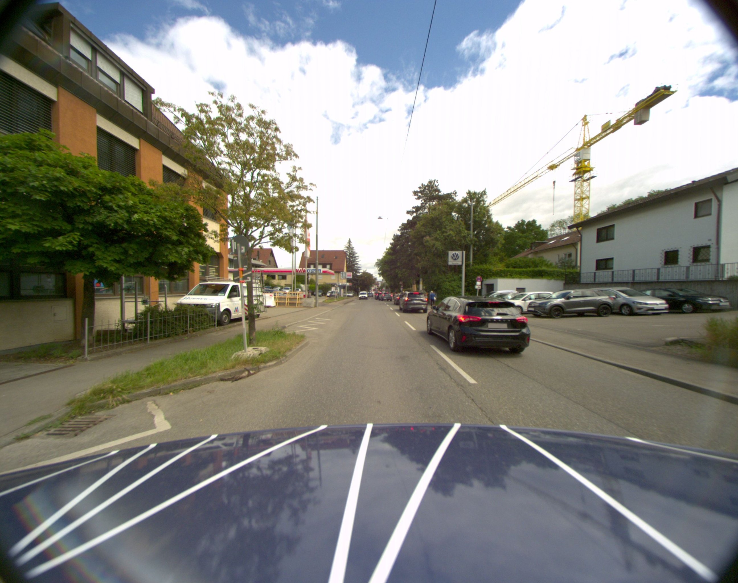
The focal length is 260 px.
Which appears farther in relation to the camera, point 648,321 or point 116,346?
point 648,321

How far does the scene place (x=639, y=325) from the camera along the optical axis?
35.4 ft

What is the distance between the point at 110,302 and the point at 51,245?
4.44 m

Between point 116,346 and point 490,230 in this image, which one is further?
point 490,230

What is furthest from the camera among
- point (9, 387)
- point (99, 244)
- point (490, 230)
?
point (490, 230)

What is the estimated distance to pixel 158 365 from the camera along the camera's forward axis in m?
5.15

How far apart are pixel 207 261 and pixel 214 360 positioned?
2.98 meters

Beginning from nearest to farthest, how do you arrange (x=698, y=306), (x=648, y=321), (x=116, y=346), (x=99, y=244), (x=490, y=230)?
(x=99, y=244), (x=116, y=346), (x=648, y=321), (x=698, y=306), (x=490, y=230)

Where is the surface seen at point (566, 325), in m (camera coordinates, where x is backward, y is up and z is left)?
(-11.88, -1.43, -8.98)

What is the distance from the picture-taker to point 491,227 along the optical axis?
28.1m

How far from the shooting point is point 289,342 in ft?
25.2

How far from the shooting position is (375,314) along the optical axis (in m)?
18.4

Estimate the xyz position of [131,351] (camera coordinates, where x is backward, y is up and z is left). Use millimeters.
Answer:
(-6512, -1446, 6013)

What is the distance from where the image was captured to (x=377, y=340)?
8831 millimetres

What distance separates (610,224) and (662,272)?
6200 millimetres

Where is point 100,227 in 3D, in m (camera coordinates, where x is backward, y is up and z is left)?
(-4.86, 1.26, 5.05)

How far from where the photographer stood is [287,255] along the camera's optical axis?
7.36m

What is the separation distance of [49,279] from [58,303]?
2.27ft

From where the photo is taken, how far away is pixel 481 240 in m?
30.0

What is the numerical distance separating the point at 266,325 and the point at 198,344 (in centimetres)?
433

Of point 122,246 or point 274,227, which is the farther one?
point 122,246

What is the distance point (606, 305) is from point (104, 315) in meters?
22.4

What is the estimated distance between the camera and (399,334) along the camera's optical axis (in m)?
9.92
